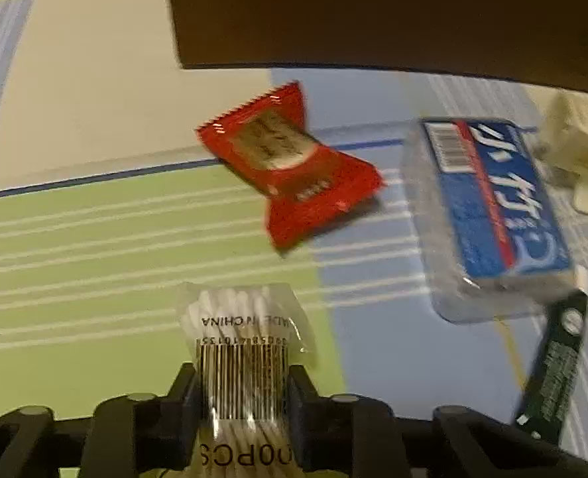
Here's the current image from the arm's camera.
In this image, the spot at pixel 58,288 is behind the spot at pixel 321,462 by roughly 9 cm.
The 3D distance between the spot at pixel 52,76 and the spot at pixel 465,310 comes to 24 cm.
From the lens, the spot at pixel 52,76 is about 24 cm away.
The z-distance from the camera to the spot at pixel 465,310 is 18 cm.
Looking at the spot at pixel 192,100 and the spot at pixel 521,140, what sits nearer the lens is the spot at pixel 521,140.
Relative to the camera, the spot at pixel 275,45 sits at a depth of 23 cm.
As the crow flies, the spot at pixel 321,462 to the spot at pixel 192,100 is 19 cm.
